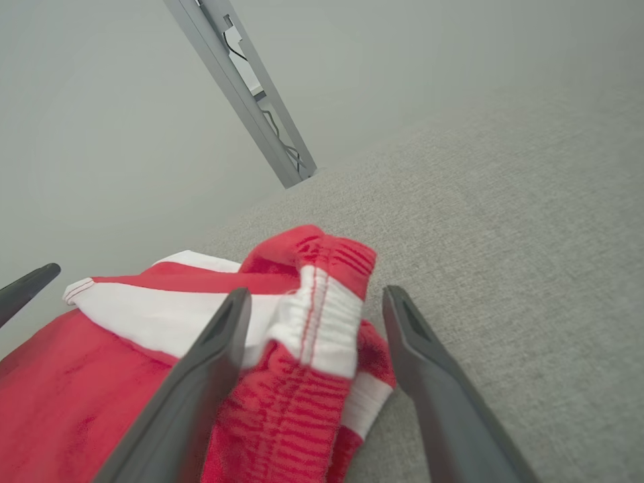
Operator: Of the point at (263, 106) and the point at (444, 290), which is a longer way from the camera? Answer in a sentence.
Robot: Of the point at (263, 106) and the point at (444, 290), the more remote from the camera is the point at (263, 106).
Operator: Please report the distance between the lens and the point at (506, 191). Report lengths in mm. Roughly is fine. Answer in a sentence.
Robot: The point at (506, 191) lies at roughly 169 mm from the camera.
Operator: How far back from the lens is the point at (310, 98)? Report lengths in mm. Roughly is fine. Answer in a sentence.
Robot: The camera is separated from the point at (310, 98) by 544 mm.
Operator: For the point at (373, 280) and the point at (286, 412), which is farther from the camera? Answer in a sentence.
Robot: Of the point at (373, 280) and the point at (286, 412), the more distant from the viewpoint is the point at (373, 280).
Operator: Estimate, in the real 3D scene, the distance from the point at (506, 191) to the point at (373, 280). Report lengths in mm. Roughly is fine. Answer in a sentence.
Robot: Measured point to point, the point at (506, 191) and the point at (373, 280) are 80 mm apart.
